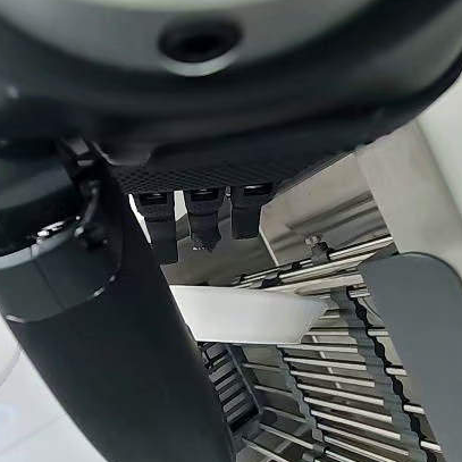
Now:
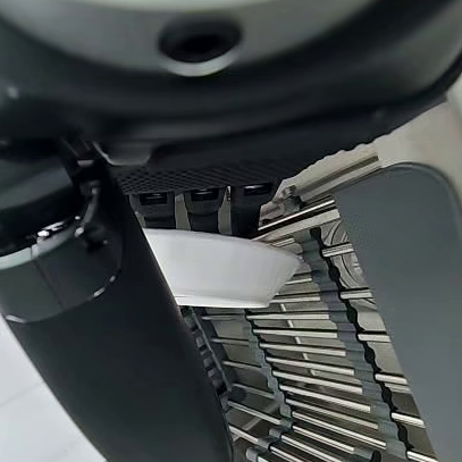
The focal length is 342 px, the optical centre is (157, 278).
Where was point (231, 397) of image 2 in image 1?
[262, 420]
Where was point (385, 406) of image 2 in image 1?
[414, 435]
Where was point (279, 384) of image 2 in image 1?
[311, 409]
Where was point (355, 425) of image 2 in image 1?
[386, 451]
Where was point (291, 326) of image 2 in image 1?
[322, 356]
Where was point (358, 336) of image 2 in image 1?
[386, 370]
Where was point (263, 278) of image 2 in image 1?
[294, 321]
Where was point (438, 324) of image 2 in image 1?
[454, 382]
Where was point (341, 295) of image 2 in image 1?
[368, 332]
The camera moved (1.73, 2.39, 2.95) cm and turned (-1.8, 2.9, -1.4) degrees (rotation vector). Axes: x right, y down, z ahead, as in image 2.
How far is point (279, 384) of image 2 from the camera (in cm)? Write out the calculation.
In image 1: (311, 409)
Lens distortion: small
Corrected for the turn = (311, 409) rotated by (1.8, -2.9, 1.4) degrees = (286, 398)
Shift in y = 398 − 384 = 14 px
Pixels from centre = 398 − 278 = 120 px
Depth = (focal length × move down − pixels from centre × move ahead) / shift = (342 × 2.39 − 120 × 2.95) / 14 = (817.38 − 354) / 14 = 463.38 / 14 = 33.1 cm
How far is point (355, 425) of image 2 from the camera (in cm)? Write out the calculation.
In image 1: (386, 451)
Lens distortion: small
Corrected for the turn = (386, 451) rotated by (1.8, -2.9, 1.4) degrees = (355, 438)
Shift in y = 438 − 425 = 13 px
Pixels from centre = 438 − 278 = 160 px
Depth = (focal length × move down − pixels from centre × move ahead) / shift = (342 × 2.39 − 160 × 2.95) / 13 = (817.38 − 472) / 13 = 345.38 / 13 = 26.6 cm
